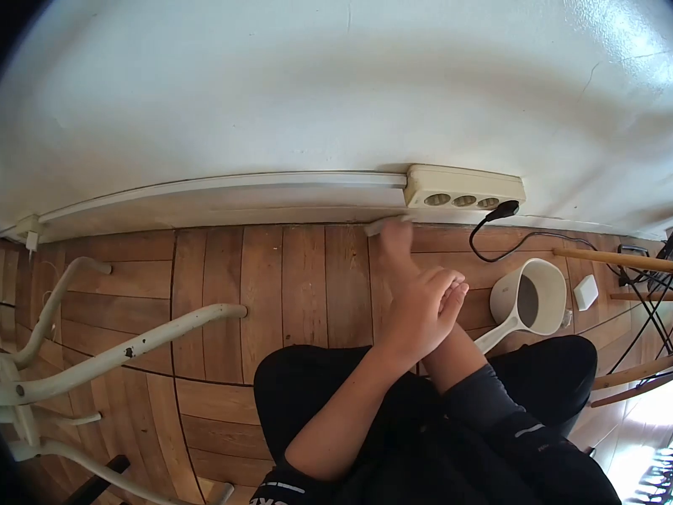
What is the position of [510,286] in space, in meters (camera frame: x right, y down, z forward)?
(0.330, 0.064, 0.411)

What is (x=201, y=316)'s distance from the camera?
1.019 ft

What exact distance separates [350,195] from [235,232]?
0.245 meters

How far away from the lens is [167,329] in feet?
0.881

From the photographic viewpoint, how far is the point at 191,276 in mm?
466

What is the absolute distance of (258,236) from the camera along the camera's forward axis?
49.5 cm

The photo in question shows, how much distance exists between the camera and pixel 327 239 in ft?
1.648

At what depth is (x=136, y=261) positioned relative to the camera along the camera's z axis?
46.7 cm

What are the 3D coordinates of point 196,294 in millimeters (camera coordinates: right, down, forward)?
(-279, 80, 457)

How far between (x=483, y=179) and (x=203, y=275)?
1.704 feet

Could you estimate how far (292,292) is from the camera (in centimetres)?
47.4

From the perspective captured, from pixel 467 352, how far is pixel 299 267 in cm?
32.7

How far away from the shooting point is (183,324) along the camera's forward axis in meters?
0.286

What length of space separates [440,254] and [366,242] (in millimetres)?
158

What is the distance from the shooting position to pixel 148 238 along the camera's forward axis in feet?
1.579

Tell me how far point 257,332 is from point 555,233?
0.775m

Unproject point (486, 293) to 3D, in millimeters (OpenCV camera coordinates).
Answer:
(319, 88, 482)

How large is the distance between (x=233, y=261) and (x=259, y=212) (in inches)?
4.32
